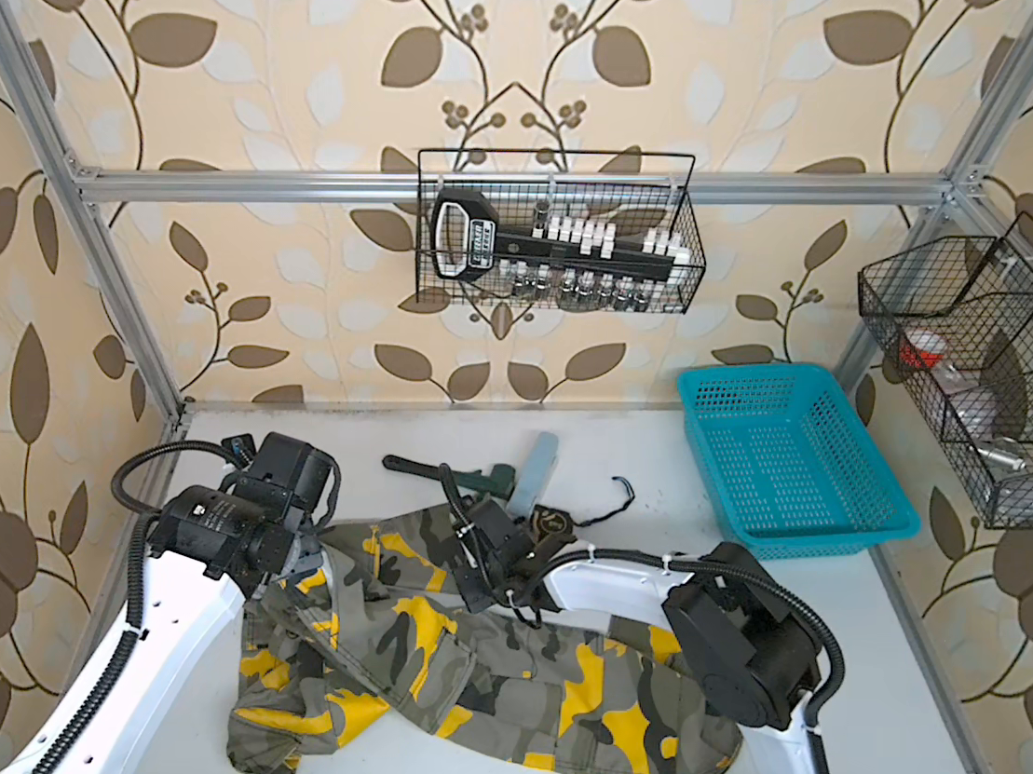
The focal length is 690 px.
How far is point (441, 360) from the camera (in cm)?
118.4
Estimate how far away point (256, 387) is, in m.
1.247
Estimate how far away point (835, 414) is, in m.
1.105
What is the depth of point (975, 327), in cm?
87.3
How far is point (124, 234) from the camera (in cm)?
100.8
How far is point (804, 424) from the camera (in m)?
1.175
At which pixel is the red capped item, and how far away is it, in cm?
(925, 348), 82.1 cm
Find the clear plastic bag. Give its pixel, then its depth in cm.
(985, 418), 81.4 cm
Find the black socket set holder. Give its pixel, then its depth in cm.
(470, 235), 85.9 cm
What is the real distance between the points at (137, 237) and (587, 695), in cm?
91.1
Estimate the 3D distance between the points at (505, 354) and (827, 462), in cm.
56.0
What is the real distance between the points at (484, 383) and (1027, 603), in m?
0.831
